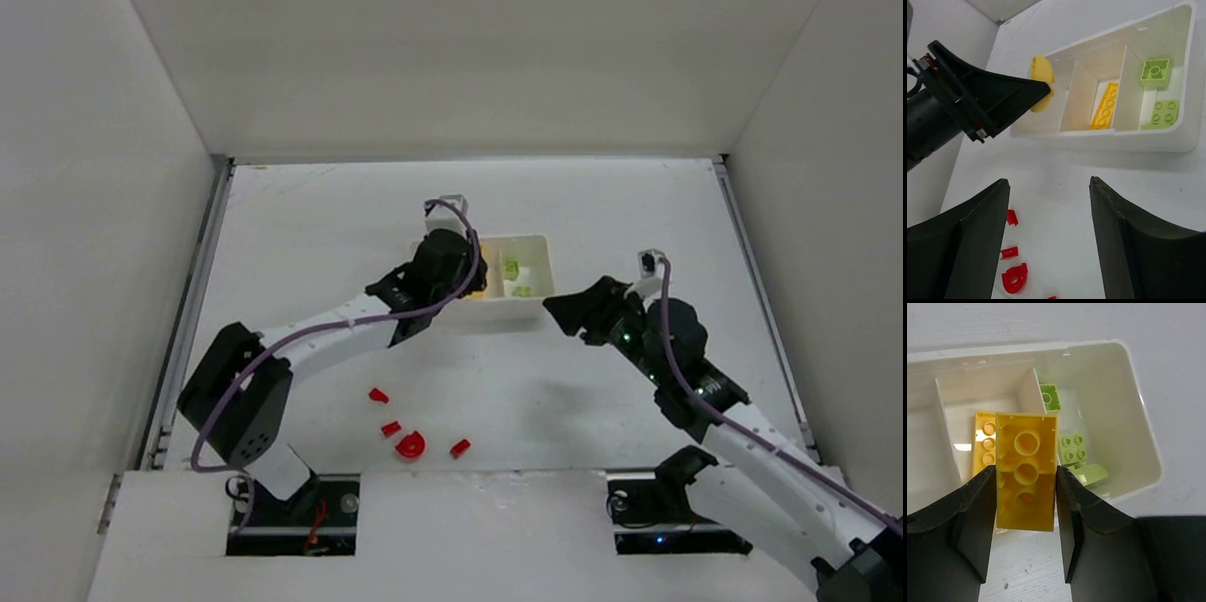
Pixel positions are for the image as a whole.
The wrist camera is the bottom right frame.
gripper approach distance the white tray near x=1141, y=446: 3.0 in.
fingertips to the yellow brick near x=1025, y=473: 0.7 in.
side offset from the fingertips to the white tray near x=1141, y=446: 4.1 in right.
